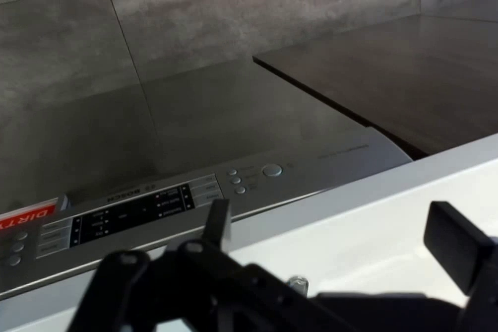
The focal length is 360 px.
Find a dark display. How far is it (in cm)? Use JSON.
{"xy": [111, 220], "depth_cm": 36.3}
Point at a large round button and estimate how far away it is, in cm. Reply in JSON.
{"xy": [272, 170], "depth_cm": 39.3}
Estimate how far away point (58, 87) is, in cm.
101.2
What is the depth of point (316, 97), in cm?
64.1
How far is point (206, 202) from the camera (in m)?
0.362
